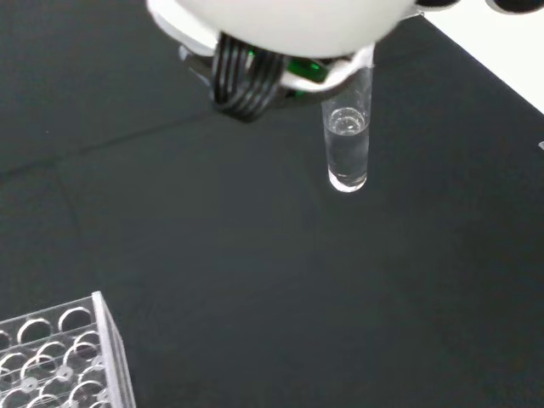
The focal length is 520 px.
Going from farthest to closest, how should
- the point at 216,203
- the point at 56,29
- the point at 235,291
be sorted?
1. the point at 56,29
2. the point at 216,203
3. the point at 235,291

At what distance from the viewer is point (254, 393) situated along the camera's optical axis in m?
0.374

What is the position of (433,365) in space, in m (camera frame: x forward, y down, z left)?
(0.395, 0.121, -0.120)

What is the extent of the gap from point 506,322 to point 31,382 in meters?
0.361

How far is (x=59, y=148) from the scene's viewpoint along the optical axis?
0.510 metres

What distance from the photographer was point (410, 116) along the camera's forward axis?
0.574m

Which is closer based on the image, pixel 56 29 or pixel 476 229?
pixel 476 229

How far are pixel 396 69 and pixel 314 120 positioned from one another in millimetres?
141

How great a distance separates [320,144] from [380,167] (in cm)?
6.6

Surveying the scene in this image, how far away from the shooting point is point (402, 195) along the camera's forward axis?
0.500 metres

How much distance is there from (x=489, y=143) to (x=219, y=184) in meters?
0.289

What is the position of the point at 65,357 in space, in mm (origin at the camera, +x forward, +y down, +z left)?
(378, 110, 151)

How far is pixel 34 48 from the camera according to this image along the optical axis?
23.85 inches

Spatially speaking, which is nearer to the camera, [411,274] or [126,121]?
[411,274]

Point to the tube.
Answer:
(347, 141)

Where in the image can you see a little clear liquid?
(347,161)

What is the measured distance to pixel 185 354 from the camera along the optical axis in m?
0.388

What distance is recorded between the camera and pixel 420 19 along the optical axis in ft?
2.285

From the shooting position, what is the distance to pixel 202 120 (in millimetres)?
549
